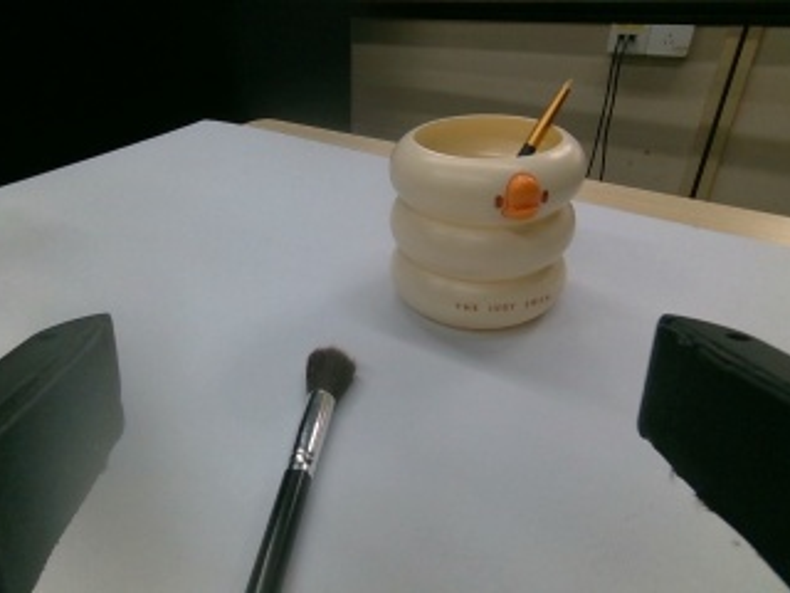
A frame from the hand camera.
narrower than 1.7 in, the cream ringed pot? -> no
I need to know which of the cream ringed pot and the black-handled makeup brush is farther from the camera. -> cream ringed pot
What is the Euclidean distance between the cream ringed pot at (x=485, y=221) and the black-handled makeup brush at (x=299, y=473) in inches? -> 5.9
